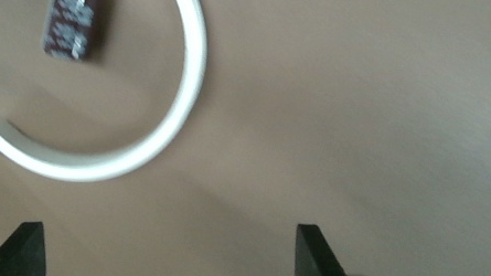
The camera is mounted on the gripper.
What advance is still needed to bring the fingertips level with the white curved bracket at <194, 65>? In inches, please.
3.3 inches

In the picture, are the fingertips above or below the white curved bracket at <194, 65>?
below

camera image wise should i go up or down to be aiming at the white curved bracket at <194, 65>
up

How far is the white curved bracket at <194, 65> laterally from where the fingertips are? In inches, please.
right by 0.4 inches

